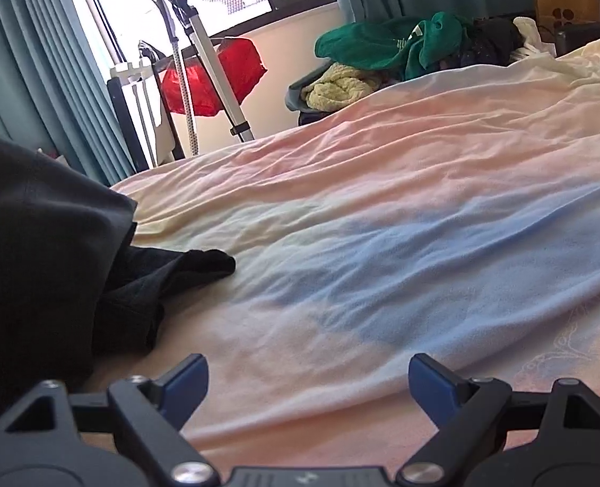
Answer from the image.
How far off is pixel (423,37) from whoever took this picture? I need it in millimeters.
About 1197 mm.

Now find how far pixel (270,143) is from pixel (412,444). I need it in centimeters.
Around 52.7 cm, point to point.

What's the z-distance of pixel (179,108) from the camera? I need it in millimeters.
Its depth is about 1407 mm.

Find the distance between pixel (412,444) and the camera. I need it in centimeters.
Maybe 17.7 cm.

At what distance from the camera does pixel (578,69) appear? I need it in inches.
The camera is 19.9 in from pixel (578,69).

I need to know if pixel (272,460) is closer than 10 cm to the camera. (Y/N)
N.

